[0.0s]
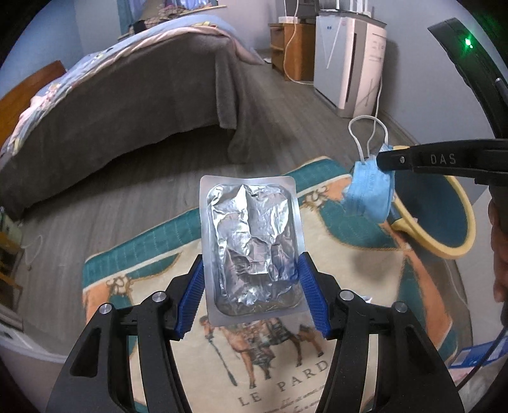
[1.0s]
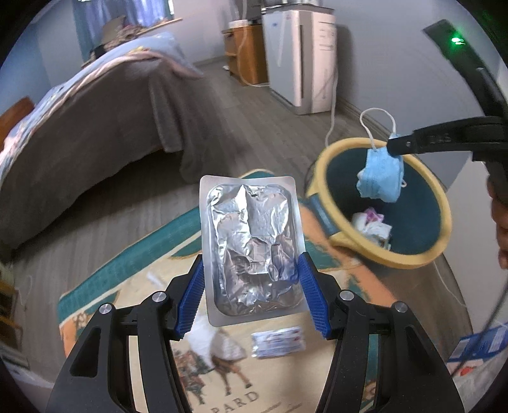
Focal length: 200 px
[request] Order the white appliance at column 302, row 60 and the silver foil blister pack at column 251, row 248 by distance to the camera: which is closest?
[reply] The silver foil blister pack
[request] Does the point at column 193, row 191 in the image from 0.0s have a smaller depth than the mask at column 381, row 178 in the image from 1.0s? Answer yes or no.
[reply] No
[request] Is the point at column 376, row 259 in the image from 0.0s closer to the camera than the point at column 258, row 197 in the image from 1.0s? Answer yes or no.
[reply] No
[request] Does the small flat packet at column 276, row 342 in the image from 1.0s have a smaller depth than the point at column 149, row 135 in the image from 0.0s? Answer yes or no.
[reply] Yes
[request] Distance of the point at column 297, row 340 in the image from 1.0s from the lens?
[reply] 0.175 m
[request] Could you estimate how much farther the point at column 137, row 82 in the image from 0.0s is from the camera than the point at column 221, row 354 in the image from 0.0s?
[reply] 0.264 m
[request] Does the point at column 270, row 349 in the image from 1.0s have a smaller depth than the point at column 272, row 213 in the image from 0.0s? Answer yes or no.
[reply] No
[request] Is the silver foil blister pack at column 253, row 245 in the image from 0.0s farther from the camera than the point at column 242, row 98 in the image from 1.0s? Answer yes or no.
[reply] No
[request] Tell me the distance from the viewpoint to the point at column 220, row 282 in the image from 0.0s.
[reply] 0.109 m
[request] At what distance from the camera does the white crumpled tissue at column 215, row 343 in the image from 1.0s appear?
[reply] 0.165 m
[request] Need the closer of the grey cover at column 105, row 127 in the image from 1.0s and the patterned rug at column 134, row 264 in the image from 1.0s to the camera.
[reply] The patterned rug
